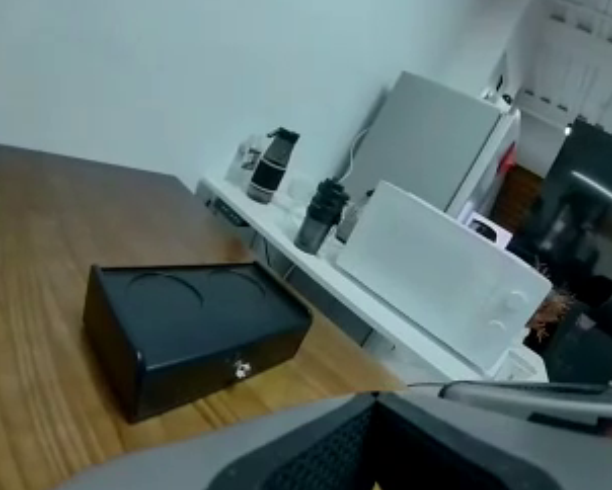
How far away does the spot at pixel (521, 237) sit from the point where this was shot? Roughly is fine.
Around 1.07 m
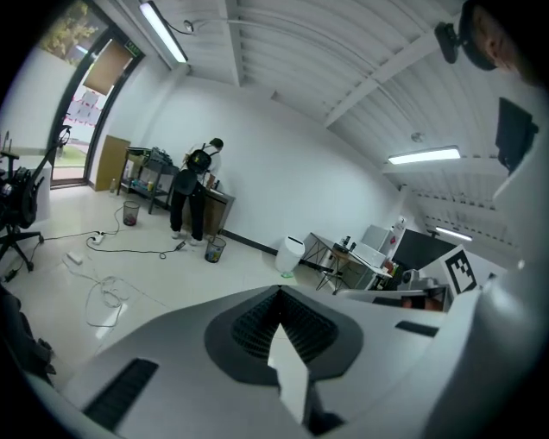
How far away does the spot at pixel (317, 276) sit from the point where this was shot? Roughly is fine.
Around 2.46 m
